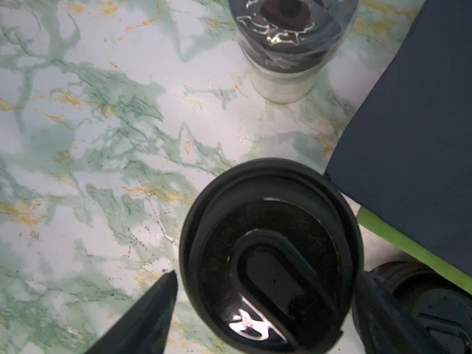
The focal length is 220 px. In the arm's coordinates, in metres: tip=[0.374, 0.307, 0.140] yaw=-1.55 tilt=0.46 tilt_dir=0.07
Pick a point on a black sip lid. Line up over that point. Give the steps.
Black sip lid: pixel (272, 249)
Spot straight below the gripper: (262, 283)
Offset right in the image ≈ 0.004 m
Offset up in the image ≈ 0.014 m
Image right, in the arm's axes = (cos(yaw), sin(yaw)) = (cos(-1.55), sin(-1.55)) = (0.021, -1.000)
Image up, in the arm's axes = (-sin(yaw), cos(yaw)) = (1.000, 0.021)
Move = offset right · image right + offset up · image up = 0.004 · (0.021, -1.000) + 0.014 · (1.000, 0.021) = (0.014, -0.004) m
New position = tip + move = (0.374, 0.307) + (0.014, -0.004) = (0.388, 0.303) m
Length of the move = √(0.014² + (-0.004)²) = 0.015 m
Lined up before the move (within 0.02 m)? 0.015 < 0.02, so yes
